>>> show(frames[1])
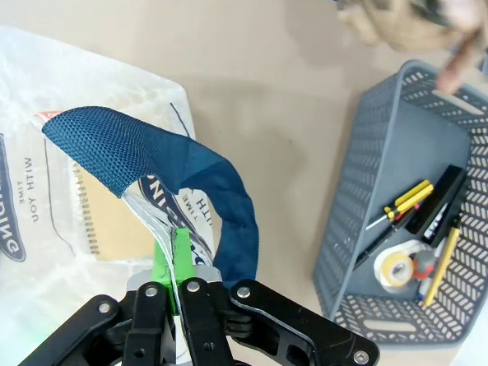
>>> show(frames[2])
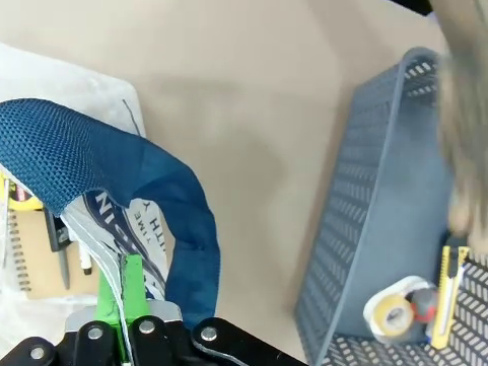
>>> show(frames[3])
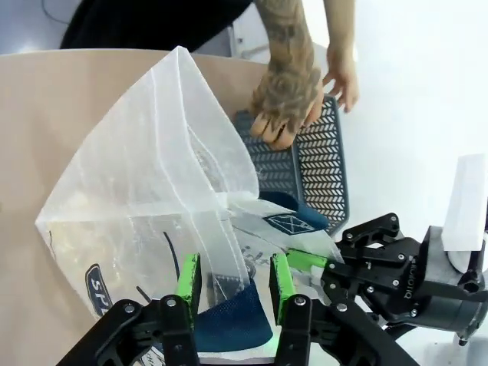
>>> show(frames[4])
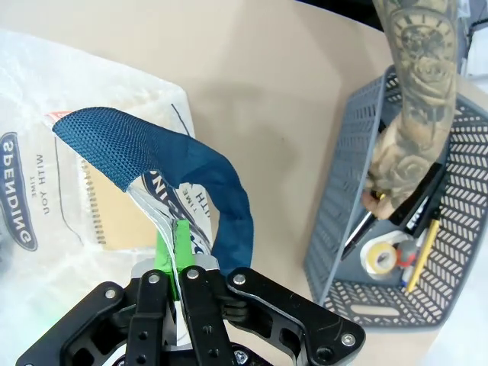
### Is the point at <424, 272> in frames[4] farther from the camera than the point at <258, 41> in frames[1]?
yes

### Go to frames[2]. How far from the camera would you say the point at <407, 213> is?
34.4 cm

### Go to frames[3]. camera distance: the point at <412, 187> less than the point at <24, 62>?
no

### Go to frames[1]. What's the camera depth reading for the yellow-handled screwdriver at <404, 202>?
30.7 cm

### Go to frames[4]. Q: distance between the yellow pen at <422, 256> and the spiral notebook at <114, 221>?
39.0 cm

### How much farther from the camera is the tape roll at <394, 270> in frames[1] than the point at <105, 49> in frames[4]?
6.0 cm

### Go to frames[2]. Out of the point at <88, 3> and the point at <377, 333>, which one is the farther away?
the point at <377, 333>

